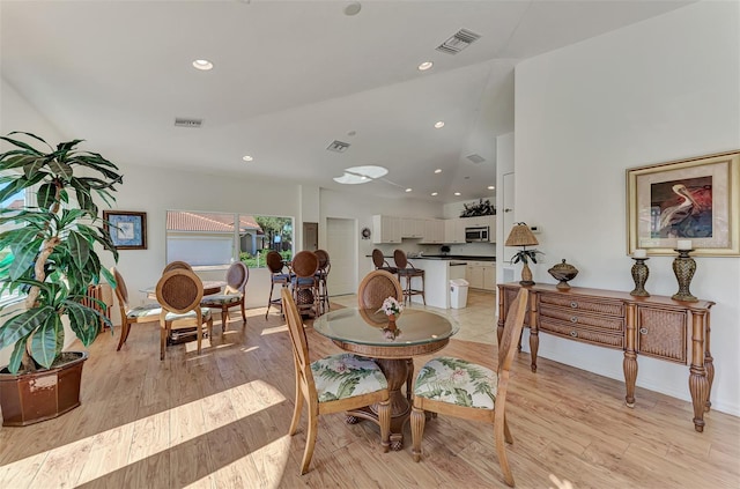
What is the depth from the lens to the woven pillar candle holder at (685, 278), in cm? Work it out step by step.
Edge pixels: (684, 249), (684, 301)
Actual size across the view ≈ 39.4 cm
Size in pixels = 301 - 249 = 52 px
Focal length ≈ 300 px
Distance from the camera = focal length · actual size / size in pixels = 300 · 39.4 / 52 = 227.3 cm
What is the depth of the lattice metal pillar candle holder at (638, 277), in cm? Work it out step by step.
Edge pixels: (640, 257), (639, 297)
Actual size across the view ≈ 33.1 cm
Size in pixels = √((640 - 639)² + (297 - 257)²) = 40 px
Distance from the camera = focal length · actual size / size in pixels = 300 · 33.1 / 40 = 248.2 cm
